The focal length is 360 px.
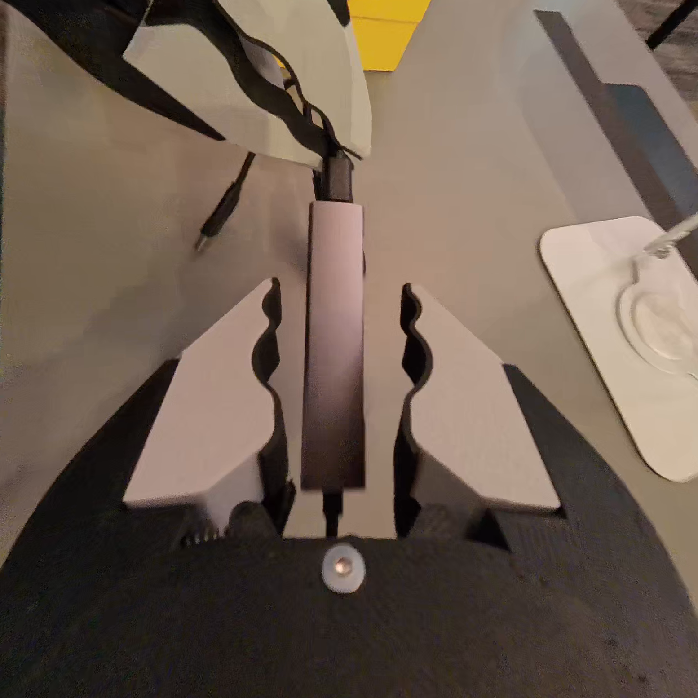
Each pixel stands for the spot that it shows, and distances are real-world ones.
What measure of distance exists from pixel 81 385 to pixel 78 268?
7.6cm

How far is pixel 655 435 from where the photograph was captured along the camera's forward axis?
0.984 feet

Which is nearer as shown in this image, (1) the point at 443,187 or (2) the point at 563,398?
(2) the point at 563,398

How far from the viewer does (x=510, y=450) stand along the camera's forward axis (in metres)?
0.073

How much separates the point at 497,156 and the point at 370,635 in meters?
0.411

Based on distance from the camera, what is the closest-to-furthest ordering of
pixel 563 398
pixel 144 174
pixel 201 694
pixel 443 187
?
pixel 201 694 < pixel 144 174 < pixel 563 398 < pixel 443 187

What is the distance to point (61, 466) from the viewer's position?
0.198m

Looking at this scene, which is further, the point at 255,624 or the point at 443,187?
the point at 443,187

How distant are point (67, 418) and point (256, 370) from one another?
17.9 centimetres

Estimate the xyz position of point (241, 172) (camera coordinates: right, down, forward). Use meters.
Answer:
(-0.083, -0.137, 0.266)

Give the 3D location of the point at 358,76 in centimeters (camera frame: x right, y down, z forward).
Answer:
(0.3, -9.9, 12.2)

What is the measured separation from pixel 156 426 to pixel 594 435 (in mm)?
318

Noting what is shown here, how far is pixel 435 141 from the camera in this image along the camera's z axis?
1.108 feet

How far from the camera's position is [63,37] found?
102 millimetres

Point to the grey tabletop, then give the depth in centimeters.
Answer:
[470,178], 33.6 centimeters

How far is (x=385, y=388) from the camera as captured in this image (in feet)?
0.845

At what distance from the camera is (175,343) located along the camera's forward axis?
0.753 feet

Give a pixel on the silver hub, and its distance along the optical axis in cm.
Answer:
[333, 346], 12.5 cm

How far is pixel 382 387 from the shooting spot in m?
0.257
